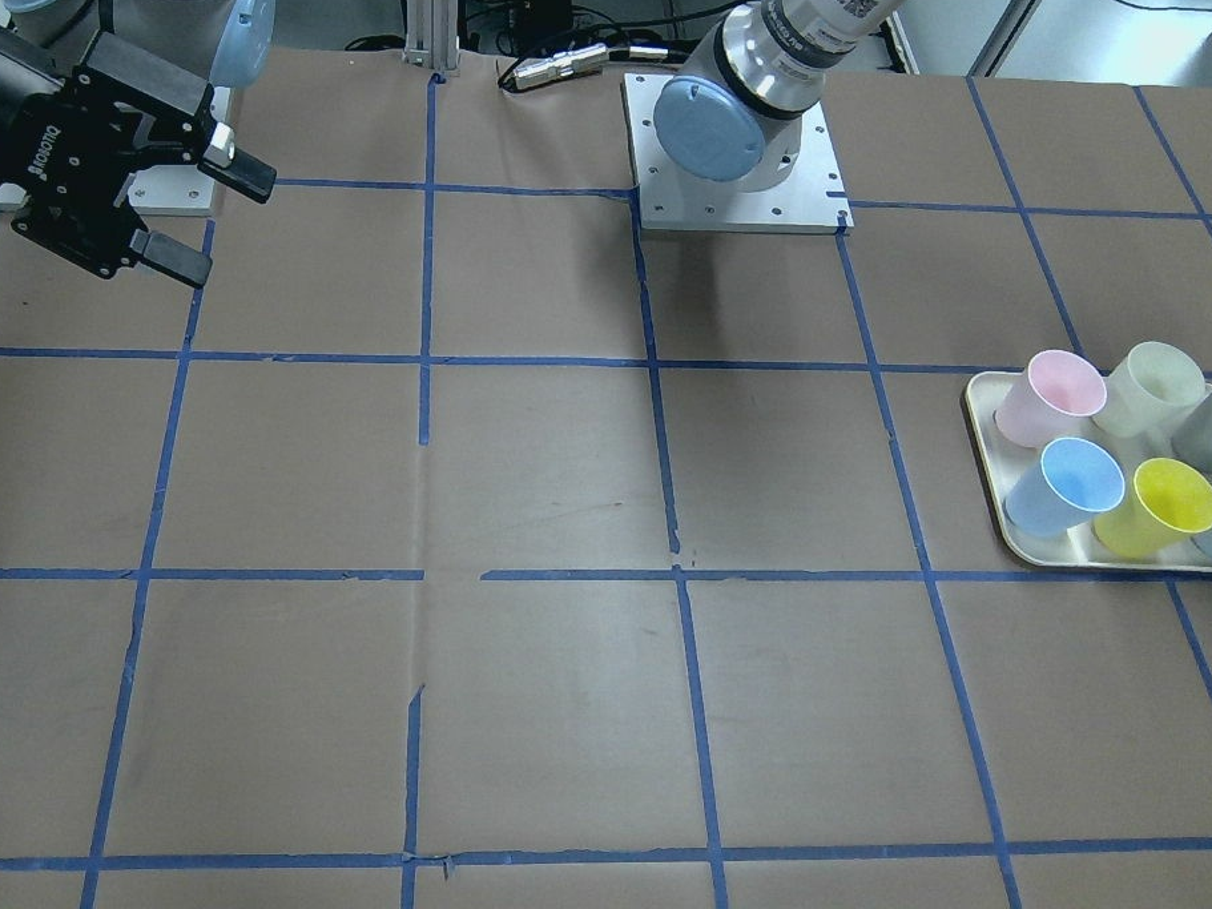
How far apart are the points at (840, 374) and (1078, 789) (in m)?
0.435
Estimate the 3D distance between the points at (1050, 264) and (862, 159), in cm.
24.9
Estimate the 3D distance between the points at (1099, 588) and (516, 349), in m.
0.607
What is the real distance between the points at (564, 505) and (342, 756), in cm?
30.5
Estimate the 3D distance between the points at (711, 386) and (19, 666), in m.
0.704
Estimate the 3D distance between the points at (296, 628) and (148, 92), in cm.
51.3
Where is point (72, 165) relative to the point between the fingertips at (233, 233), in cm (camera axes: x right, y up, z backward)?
-6.3, 2.1, 6.0
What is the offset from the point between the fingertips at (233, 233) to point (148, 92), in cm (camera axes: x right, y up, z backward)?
-1.5, 4.7, 8.7
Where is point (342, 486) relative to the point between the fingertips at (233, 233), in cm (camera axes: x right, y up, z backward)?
-0.1, -16.2, -37.4
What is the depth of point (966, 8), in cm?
255.2
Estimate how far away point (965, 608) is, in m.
0.860
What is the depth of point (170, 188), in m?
1.053
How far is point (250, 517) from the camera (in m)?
0.873
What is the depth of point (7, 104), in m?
0.433
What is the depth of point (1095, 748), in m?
0.803
